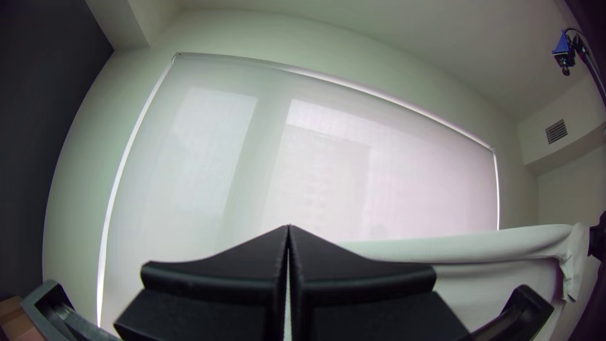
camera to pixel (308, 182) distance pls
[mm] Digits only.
747
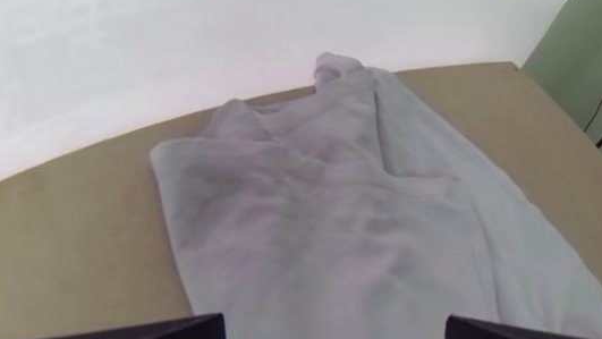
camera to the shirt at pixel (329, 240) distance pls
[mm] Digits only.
227
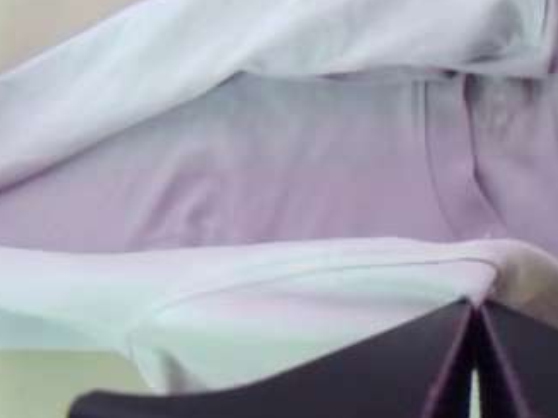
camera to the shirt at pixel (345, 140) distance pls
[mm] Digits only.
268
